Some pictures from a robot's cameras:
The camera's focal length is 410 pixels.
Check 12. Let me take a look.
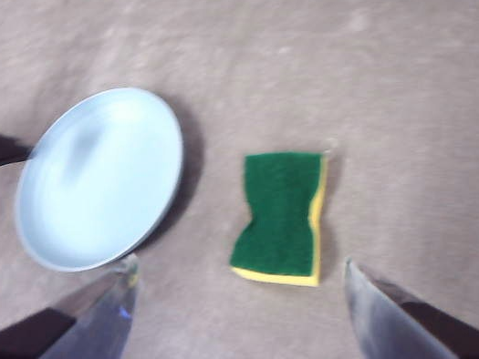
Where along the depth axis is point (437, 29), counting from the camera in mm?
Around 365 mm.
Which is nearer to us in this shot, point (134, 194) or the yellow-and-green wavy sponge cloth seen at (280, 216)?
The yellow-and-green wavy sponge cloth seen at (280, 216).
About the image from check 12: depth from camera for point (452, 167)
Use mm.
Around 313 mm.
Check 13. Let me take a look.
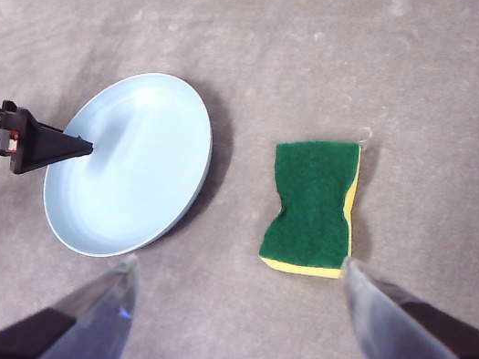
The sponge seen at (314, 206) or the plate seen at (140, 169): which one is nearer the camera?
The sponge.
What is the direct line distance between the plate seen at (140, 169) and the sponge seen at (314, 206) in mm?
Around 202 mm.
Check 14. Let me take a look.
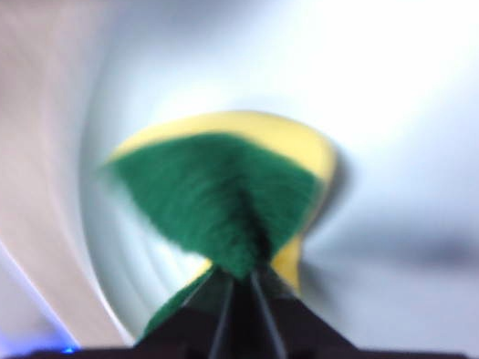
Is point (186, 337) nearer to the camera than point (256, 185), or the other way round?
Point (186, 337).
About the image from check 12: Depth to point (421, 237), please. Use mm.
Around 302 mm.
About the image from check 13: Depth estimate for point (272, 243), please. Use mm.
Around 310 mm.
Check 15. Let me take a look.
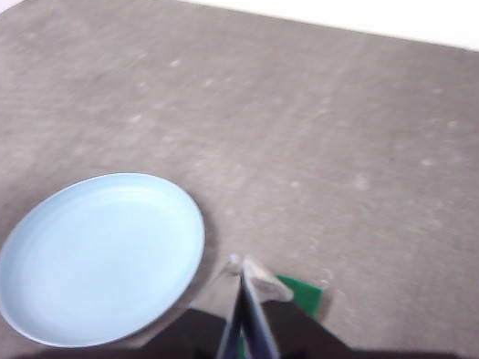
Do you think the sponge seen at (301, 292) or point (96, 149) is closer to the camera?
The sponge seen at (301, 292).
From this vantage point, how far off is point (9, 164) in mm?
Around 536 mm.
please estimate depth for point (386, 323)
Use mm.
Around 363 mm.
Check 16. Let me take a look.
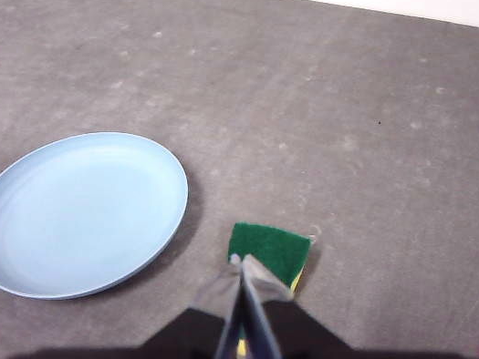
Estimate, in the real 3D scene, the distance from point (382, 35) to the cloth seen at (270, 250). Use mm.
Around 455 mm.
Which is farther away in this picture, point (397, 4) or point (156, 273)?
Point (397, 4).
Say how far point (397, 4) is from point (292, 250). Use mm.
Around 531 mm.
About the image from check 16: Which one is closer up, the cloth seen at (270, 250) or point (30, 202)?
The cloth seen at (270, 250).
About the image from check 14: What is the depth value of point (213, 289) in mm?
Around 106 mm.
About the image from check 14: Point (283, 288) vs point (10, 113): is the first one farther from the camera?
No.
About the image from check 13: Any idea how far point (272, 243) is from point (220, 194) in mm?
Around 93 mm.
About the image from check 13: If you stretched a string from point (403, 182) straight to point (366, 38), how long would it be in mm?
Around 148 mm.
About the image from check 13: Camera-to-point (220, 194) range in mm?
Around 384 mm.
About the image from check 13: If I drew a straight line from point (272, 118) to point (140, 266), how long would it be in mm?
Around 190 mm.
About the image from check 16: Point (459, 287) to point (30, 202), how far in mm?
Around 404 mm.
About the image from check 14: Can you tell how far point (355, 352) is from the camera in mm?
Around 59 mm.
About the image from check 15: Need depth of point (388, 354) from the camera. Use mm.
Around 57 mm.
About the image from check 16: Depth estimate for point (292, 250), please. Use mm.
Around 336 mm.
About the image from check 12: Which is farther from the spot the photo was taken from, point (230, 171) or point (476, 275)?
Point (230, 171).
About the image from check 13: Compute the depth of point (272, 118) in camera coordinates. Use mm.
Around 395 mm.
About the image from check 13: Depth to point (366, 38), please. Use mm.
Around 386 mm.
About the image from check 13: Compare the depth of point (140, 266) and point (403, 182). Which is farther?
Point (140, 266).
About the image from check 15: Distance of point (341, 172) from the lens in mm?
Around 491 mm.
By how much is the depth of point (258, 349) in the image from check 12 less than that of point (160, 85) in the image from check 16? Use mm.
252 mm.
